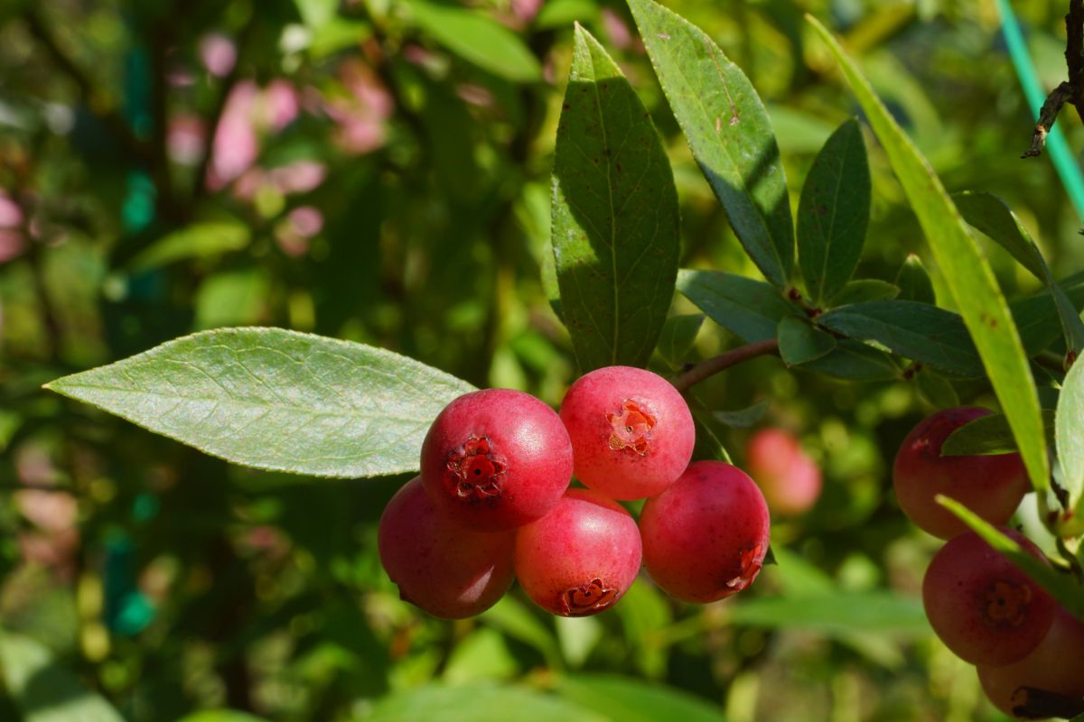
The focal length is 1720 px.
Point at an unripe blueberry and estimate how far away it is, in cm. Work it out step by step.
Location: (497, 459)
Opposite edges: (422, 473), (571, 446)
Apparent span = sqrt((571 - 422)^2 + (473 - 446)^2) = 151 px
Physical span ≈ 1.3 cm
Depth = focal length * physical span / apparent span = 1720 * 1.3 / 151 = 14.8 cm
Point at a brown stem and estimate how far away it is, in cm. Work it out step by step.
Location: (723, 363)
Opposite edges: (672, 384), (777, 341)
Apparent span = sqrt((777 - 672)^2 + (384 - 341)^2) = 113 px
Physical span ≈ 1.1 cm
Depth = focal length * physical span / apparent span = 1720 * 1.1 / 113 = 16.7 cm
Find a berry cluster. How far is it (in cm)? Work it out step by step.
Location: (557, 525)
Opposite edges: (381, 515), (762, 495)
Apparent span = sqrt((762 - 381)^2 + (515 - 495)^2) = 382 px
Physical span ≈ 3.4 cm
Depth = focal length * physical span / apparent span = 1720 * 3.4 / 382 = 15.3 cm
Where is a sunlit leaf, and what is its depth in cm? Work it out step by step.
Location: (959, 273)
Opposite edges: (809, 16), (1047, 487)
Apparent span = sqrt((1047 - 809)^2 + (487 - 16)^2) = 528 px
Physical span ≈ 4.1 cm
Depth = focal length * physical span / apparent span = 1720 * 4.1 / 528 = 13.4 cm
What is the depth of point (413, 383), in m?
0.162
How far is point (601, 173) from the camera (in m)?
0.167
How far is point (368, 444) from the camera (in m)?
0.158
